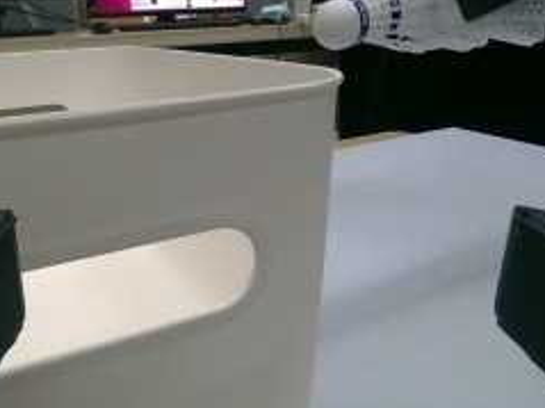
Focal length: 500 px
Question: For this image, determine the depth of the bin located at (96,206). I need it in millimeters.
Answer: About 116 millimeters from the camera.

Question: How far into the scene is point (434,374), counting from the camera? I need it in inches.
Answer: It's about 10.0 inches away.

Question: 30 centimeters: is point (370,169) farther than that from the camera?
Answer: Yes.

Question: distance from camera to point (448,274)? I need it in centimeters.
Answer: That's 34.7 centimeters.

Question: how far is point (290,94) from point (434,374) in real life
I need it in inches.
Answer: approx 6.9 inches

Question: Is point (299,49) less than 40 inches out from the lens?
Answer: No.

